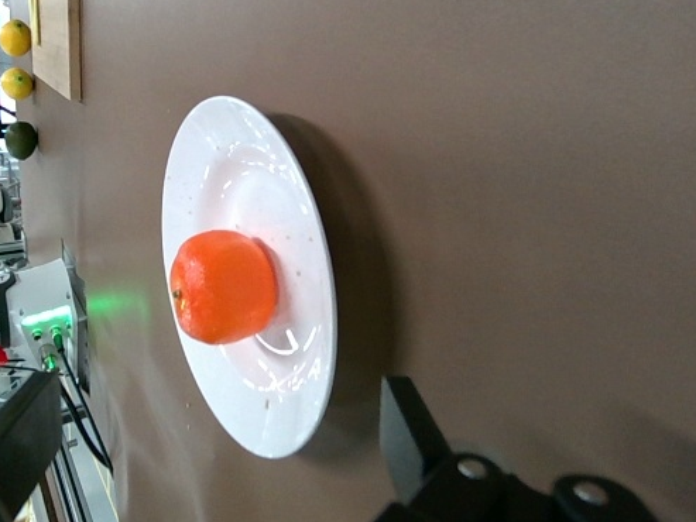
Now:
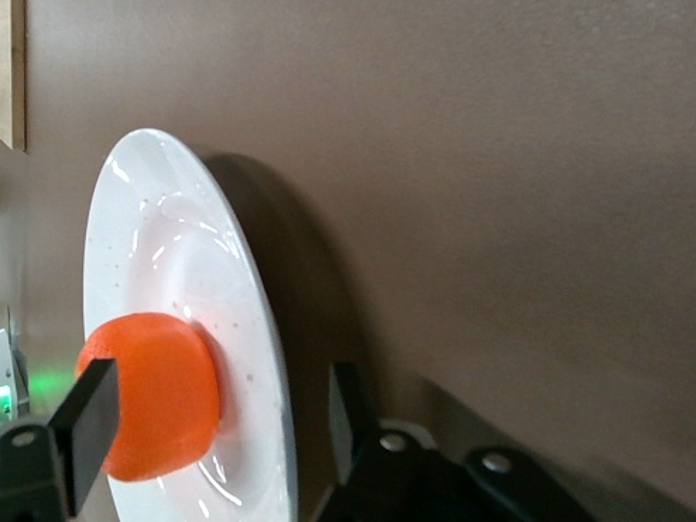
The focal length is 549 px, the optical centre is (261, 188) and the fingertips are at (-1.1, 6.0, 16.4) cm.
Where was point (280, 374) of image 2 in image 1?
[325, 269]
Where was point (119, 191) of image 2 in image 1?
[195, 141]
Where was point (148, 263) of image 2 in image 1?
[217, 195]
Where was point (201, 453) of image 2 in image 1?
[261, 326]
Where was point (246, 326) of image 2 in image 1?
[296, 238]
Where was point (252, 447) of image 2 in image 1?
[300, 321]
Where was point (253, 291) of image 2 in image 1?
[307, 212]
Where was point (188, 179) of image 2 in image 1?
[256, 133]
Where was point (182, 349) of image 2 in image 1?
[249, 255]
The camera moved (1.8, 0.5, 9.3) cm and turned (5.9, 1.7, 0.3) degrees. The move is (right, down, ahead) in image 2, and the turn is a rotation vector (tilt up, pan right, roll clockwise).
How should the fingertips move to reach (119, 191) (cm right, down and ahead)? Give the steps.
Same point in image 1: (195, 141)
Lens distortion: small
Without the rotation = (195, 141) rotated by (-5.9, -1.7, -0.3) degrees = (179, 198)
Shift in x = 179 - 119 = 60 px
Pixels from centre = 179 - 261 = -82 px
Depth = (focal length × move right - pixels from centre × move ahead) / shift = (549 × 1.8 - (-82) × 9.3) / 60 = (988.2 - (-762.6)) / 60 = 1750.8 / 60 = 29.2 cm
Right of the camera = (x - centre x) × depth / focal length = (119 - 261) × 29.2 / 549 = -7.6 cm
Down from the camera = (y - centre y) × depth / focal length = (191 - 188) × 29.2 / 549 = 0.2 cm
From the fingertips = (right, down, depth) - fingertips = (-7.6, 0.2, 29.2) - (-1.1, 6.0, 16.4) = (-6.5, -5.8, 12.8) cm
If I closed now, would that point be between the fingertips? no
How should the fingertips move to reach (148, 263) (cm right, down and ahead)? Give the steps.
Same point in image 1: (217, 195)
Lens distortion: small
Without the rotation = (217, 195) rotated by (-5.9, -1.7, -0.3) degrees = (200, 252)
Shift in x = 200 - 148 = 52 px
Pixels from centre = 200 - 261 = -61 px
Depth = (focal length × move right - pixels from centre × move ahead) / shift = (549 × 1.8 - (-61) × 9.3) / 52 = (988.2 - (-567.3)) / 52 = 1555.5 / 52 = 29.9 cm
Right of the camera = (x - centre x) × depth / focal length = (148 - 261) × 29.9 / 549 = -6.2 cm
Down from the camera = (y - centre y) × depth / focal length = (263 - 188) × 29.9 / 549 = 4.1 cm
From the fingertips = (right, down, depth) - fingertips = (-6.2, 4.1, 29.9) - (-1.1, 6.0, 16.4) = (-5.1, -1.9, 13.5) cm
If I closed now, would that point be between the fingertips? no
